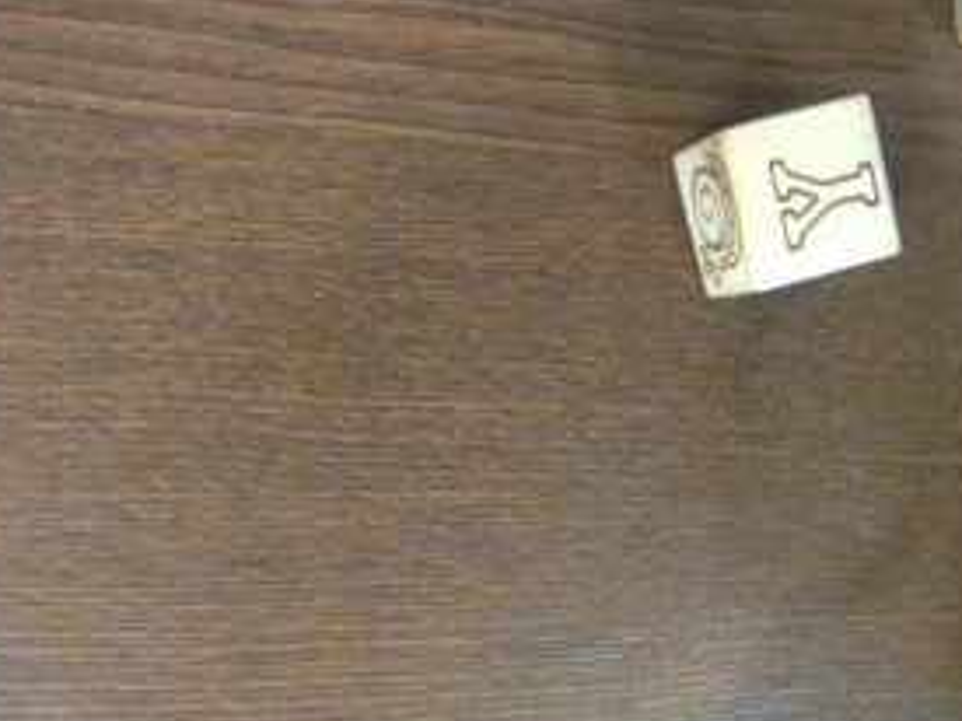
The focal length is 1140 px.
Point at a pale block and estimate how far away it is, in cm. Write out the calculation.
Pixel: (785, 187)
Edges: (692, 223), (885, 174)
Apparent span = sqrt((885 - 692)^2 + (223 - 174)^2) = 199 px
Real span: about 3.7 cm
Distance = focal length * real span / apparent span = 1140 * 3.7 / 199 = 21.2 cm
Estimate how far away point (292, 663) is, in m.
0.23
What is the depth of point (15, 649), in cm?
22.4
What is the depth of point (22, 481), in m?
0.22
